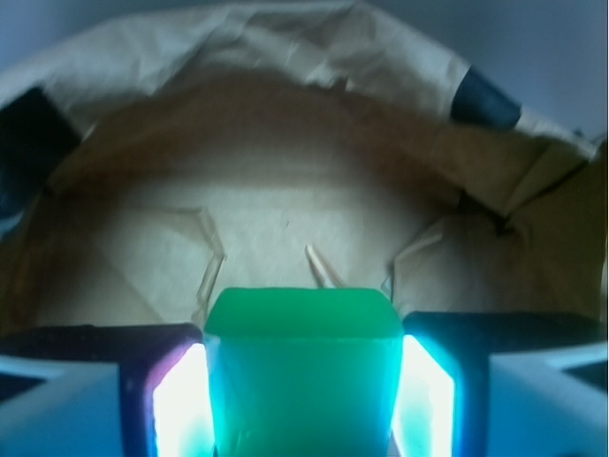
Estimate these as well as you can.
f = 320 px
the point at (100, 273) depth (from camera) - 159 millimetres
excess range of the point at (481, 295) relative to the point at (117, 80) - 86 millimetres
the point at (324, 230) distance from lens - 182 millimetres
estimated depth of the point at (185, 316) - 161 millimetres
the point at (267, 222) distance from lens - 179 millimetres
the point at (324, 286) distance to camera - 176 millimetres
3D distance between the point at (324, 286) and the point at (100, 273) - 120 millimetres
